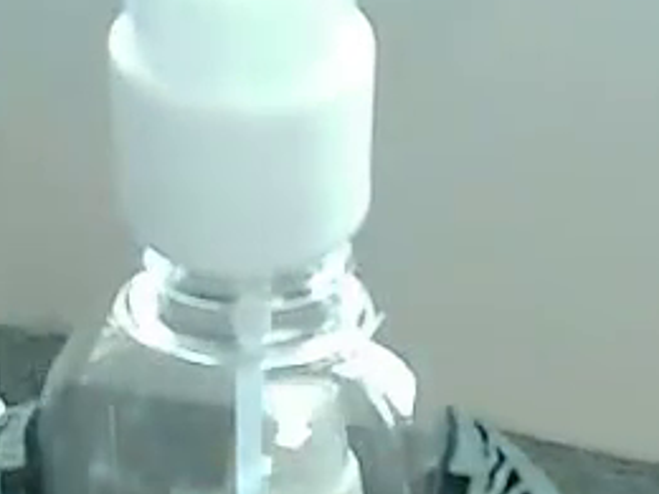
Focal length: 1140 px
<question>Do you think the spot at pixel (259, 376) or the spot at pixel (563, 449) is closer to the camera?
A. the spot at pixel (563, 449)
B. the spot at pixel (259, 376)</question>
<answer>B. the spot at pixel (259, 376)</answer>
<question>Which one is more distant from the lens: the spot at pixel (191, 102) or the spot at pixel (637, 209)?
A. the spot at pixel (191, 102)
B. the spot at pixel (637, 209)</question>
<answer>B. the spot at pixel (637, 209)</answer>
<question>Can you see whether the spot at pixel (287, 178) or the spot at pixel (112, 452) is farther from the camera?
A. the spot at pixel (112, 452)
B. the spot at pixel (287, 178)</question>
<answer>A. the spot at pixel (112, 452)</answer>
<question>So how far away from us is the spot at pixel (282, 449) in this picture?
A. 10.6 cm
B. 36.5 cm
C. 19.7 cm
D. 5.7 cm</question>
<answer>A. 10.6 cm</answer>
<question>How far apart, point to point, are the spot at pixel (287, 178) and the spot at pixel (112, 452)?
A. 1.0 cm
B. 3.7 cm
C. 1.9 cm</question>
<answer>B. 3.7 cm</answer>
